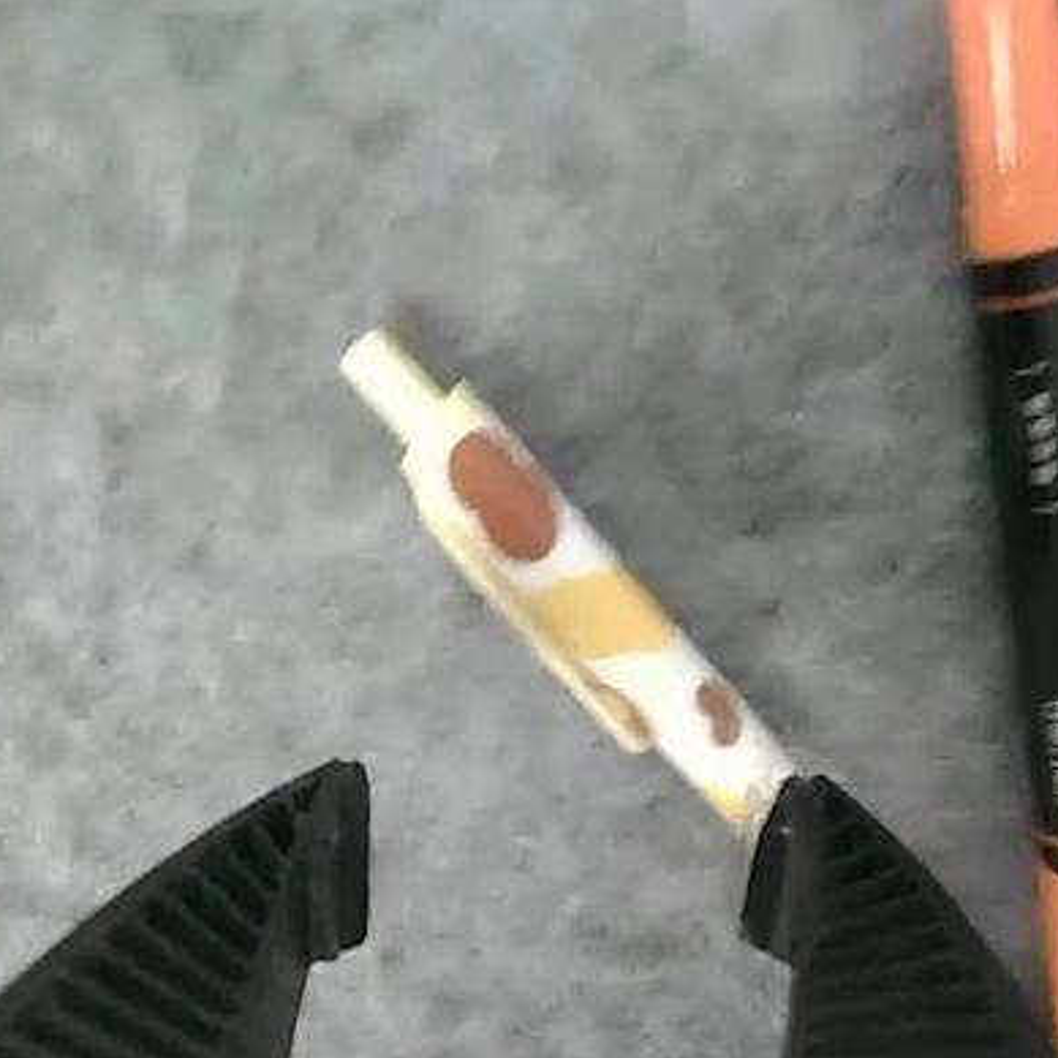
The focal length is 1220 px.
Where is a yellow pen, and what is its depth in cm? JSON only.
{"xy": [493, 509], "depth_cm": 13.0}
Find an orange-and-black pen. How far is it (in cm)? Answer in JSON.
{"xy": [1002, 6], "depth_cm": 11.4}
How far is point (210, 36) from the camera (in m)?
0.122
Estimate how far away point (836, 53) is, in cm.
12.4
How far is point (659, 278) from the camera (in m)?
0.132
